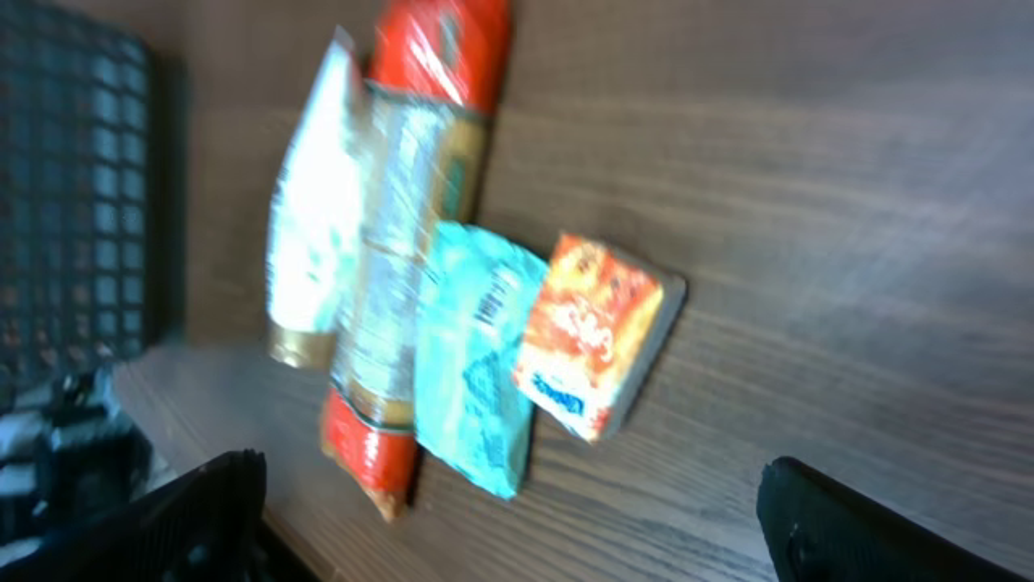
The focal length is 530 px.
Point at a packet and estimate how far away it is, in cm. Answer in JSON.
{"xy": [608, 304], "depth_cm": 21.1}
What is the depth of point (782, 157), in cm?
19.3
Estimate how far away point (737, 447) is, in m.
0.206
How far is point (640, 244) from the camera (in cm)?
23.0
